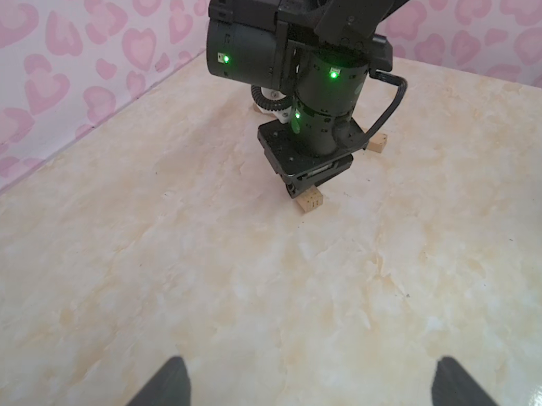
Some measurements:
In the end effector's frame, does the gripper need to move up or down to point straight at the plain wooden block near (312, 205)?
down
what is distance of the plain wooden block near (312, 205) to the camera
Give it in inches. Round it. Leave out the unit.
17
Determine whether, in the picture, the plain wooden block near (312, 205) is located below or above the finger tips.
above
